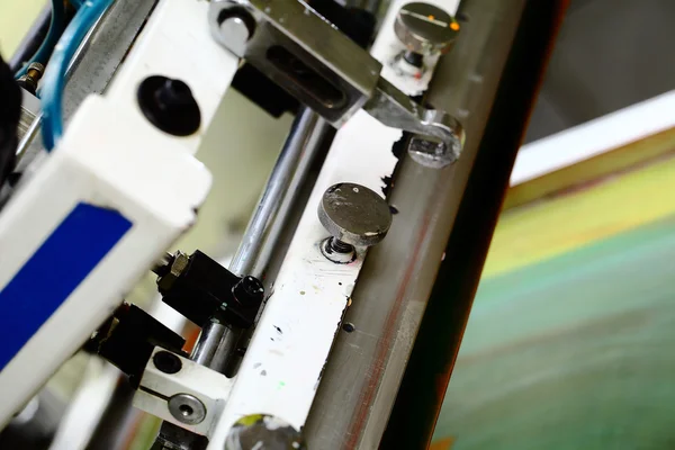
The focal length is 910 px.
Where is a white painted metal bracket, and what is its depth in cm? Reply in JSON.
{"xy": [183, 385], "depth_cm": 36.4}
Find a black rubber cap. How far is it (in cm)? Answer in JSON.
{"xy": [169, 105], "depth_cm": 31.6}
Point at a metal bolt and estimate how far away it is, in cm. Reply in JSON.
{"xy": [354, 215], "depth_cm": 38.3}
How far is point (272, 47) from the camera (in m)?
0.369
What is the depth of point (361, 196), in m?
0.391
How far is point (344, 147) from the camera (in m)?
0.436
